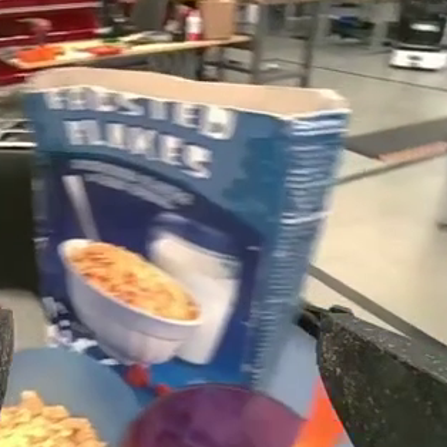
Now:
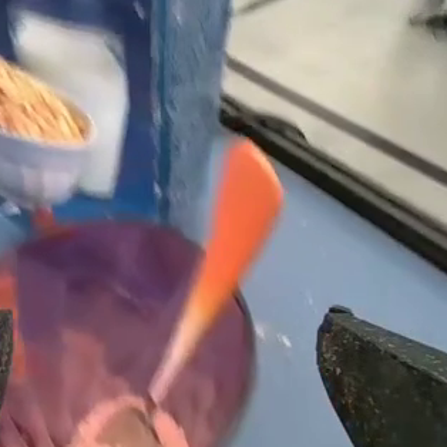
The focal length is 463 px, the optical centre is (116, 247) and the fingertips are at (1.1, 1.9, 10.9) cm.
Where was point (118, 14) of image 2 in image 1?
[238, 248]
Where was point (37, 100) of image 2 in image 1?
[159, 286]
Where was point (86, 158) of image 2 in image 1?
[190, 333]
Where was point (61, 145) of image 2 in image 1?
[172, 320]
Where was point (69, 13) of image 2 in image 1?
[198, 239]
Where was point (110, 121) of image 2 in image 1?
[216, 310]
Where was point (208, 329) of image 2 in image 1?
out of view
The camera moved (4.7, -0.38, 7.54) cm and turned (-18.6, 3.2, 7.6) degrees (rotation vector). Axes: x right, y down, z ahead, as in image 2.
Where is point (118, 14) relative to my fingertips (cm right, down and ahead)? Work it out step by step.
In image 1: (238, 248)
Lens distortion: small
Corrected for the turn = (238, 248) rotated by (18.6, -3.2, -7.6) degrees = (206, 78)
Parallax in x = 206 - 118 = 88 px
Pixels from centre = 206 - 116 = 90 px
Depth = (focal length * move right - pixels from centre * move ahead) / parallax = (463 * 4.7 - 90 * 7.54) / 88 = (2176.1 - 678.6) / 88 = 1497.5 / 88 = 17.0 cm
Right of the camera = (x - centre x) * depth / focal length = (118 - 116) * 17.0 / 463 = 0.1 cm
Down from the camera = (y - centre y) * depth / focal length = (14 - 247) * 17.0 / 463 = -8.6 cm
Offset = (right, down, depth) - fingertips = (0.1, -8.6, 17.0) - (1.1, 1.9, 10.9) = (-1.0, -10.5, 6.1) cm
Between the fingers? no
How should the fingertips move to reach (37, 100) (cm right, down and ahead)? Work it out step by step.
In image 1: (159, 286)
Lens distortion: small
Corrected for the turn = (159, 286) rotated by (18.6, -3.2, -7.6) degrees = (128, 129)
Parallax in x = 128 - 37 = 91 px
Pixels from centre = 128 - 116 = 12 px
Depth = (focal length * move right - pixels from centre * move ahead) / parallax = (463 * 4.7 - 12 * 7.54) / 91 = (2176.1 - 90.48) / 91 = 2085.62 / 91 = 22.9 cm
Right of the camera = (x - centre x) * depth / focal length = (37 - 116) * 22.9 / 463 = -3.9 cm
Down from the camera = (y - centre y) * depth / focal length = (100 - 247) * 22.9 / 463 = -7.3 cm
Offset = (right, down, depth) - fingertips = (-3.9, -7.3, 22.9) - (1.1, 1.9, 10.9) = (-5.0, -9.2, 12.0) cm
Between the fingers? no
